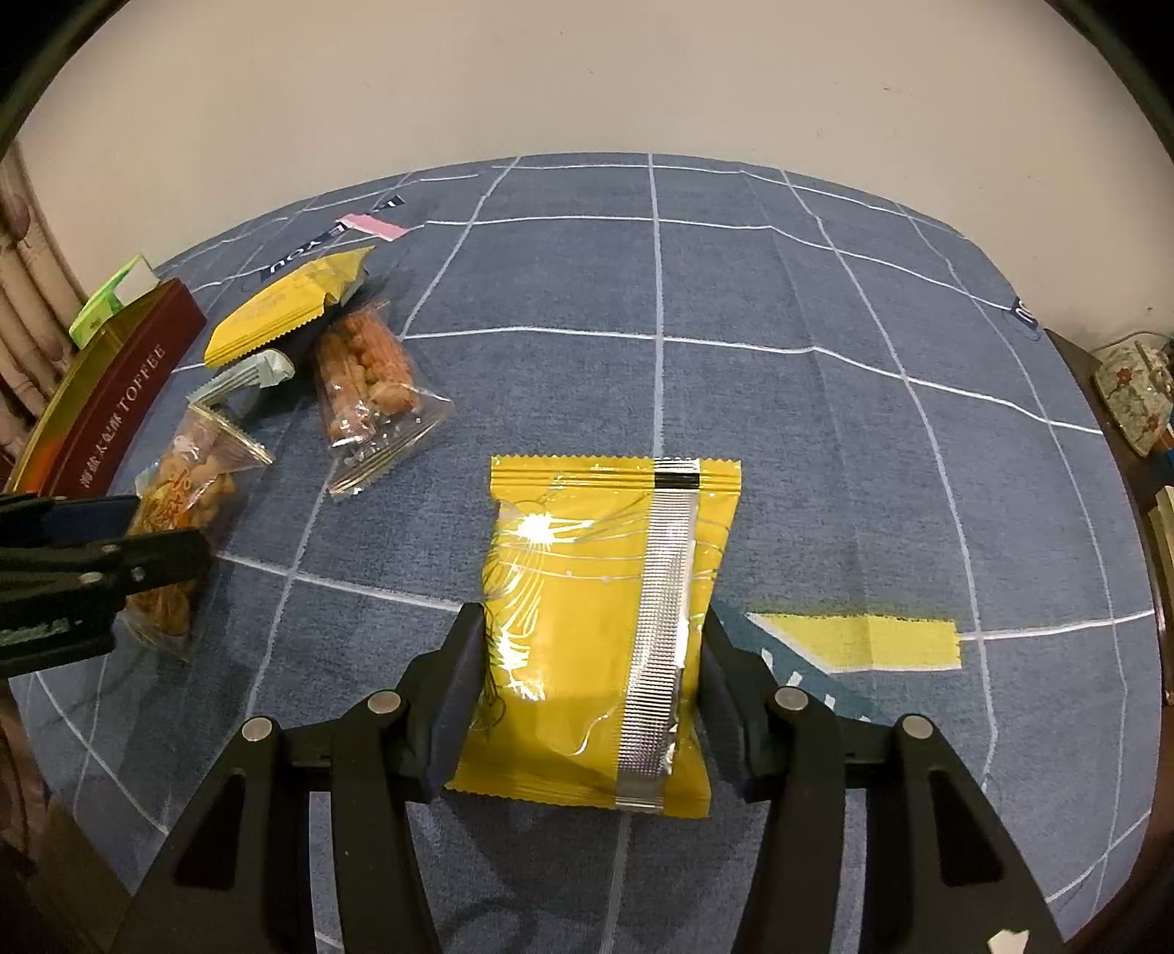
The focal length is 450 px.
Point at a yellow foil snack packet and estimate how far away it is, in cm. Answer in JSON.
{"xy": [587, 630], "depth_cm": 10.4}
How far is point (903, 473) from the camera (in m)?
0.14
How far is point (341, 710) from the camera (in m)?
0.11
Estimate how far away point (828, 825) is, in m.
0.04
